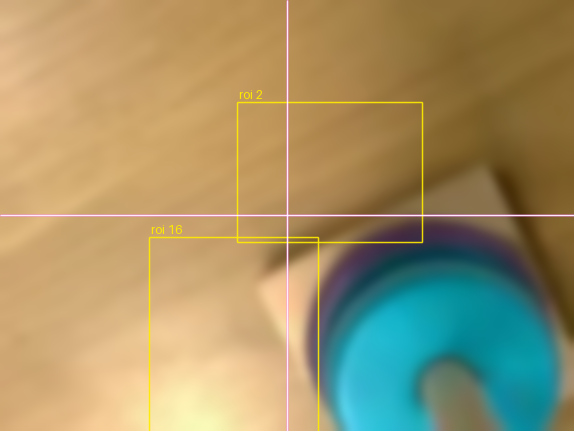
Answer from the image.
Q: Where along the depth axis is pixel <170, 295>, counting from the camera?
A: Close to 11.8 in.
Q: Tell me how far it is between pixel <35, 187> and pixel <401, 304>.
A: Close to 5.6 in.
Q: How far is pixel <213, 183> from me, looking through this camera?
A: 11.6 in, roughly.
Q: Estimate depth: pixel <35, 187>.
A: Roughly 11.8 in.
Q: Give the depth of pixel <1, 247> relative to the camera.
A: 11.9 in.
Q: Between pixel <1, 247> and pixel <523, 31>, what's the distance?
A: Somewhere around 7.4 in.
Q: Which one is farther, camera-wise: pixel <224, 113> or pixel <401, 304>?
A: That's pixel <224, 113>.
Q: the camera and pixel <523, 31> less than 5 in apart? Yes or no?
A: no
